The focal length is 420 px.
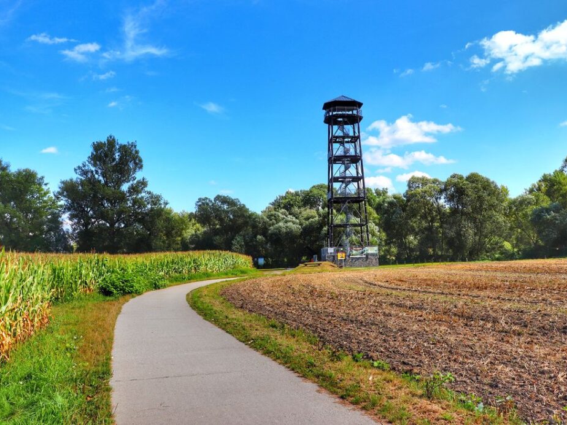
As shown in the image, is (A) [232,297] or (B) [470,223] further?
(B) [470,223]

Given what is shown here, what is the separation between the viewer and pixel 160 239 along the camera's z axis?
2371 inches

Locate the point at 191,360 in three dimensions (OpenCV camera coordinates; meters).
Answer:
(-1.50, 2.41, 6.83)

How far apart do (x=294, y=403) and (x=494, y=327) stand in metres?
5.05

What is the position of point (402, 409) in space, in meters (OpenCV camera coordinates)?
(1.27, 2.11, 4.44)

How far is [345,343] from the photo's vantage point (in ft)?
24.0

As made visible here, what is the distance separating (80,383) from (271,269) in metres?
40.9

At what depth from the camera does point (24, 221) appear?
2131 inches

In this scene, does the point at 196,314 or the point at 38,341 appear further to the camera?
the point at 196,314

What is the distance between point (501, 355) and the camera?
238 inches

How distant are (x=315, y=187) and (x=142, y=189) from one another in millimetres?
30460

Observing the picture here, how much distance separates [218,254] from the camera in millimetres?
35116

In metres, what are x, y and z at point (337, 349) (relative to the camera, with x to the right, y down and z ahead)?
(0.90, 2.29, 6.95)

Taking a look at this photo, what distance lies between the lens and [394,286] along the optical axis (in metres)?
16.9

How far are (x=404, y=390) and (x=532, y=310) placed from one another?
250 inches

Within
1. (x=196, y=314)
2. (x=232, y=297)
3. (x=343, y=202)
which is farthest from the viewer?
(x=343, y=202)

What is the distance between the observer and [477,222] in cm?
5444

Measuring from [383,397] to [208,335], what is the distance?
16.4ft

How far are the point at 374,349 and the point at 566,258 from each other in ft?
132

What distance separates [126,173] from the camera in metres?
62.2

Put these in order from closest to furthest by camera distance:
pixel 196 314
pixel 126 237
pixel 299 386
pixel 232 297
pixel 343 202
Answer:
pixel 299 386 → pixel 196 314 → pixel 232 297 → pixel 343 202 → pixel 126 237

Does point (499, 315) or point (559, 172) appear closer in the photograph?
point (499, 315)

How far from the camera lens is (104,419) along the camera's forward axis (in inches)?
172
